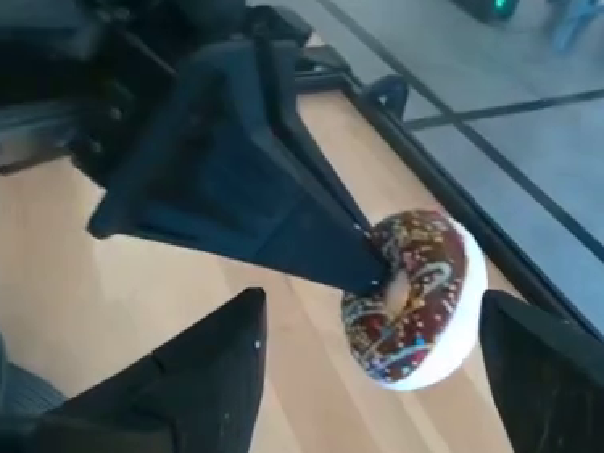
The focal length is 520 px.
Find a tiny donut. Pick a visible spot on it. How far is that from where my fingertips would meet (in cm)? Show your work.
Where the fingertips would meet: pixel (370, 322), depth ≈ 10.9 cm
Tiny donut: pixel (411, 345), depth ≈ 13.2 cm
Forward = object depth - fingertip depth = 13.2 - 10.9 = 2.3 cm
Right of the fingertips ≈ 1.3 cm
Down from the fingertips ≈ 1.0 cm
Distance = sqrt(forward^2 + right^2 + down^2) = sqrt(2.3^2 + 1.3^2 + 1.0^2) = 2.8 cm
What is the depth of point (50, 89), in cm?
10.4
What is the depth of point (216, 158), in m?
0.13
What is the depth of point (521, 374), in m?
0.09
